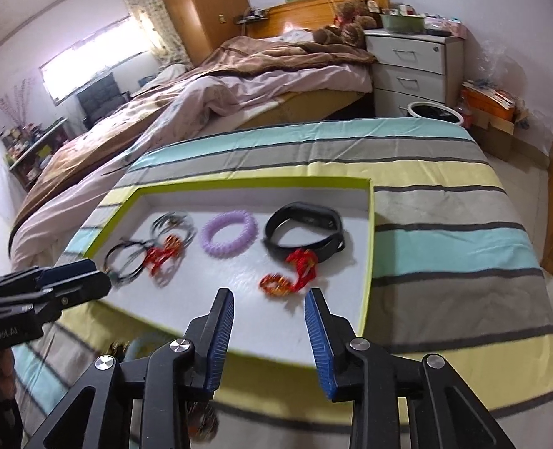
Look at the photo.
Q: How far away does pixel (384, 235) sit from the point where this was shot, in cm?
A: 20cm.
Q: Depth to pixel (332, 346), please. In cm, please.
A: 8cm.
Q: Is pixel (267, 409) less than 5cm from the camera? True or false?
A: False.
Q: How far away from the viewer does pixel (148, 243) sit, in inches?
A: 10in.
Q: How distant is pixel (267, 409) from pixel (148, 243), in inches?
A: 8in.
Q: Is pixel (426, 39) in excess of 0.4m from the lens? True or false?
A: True.
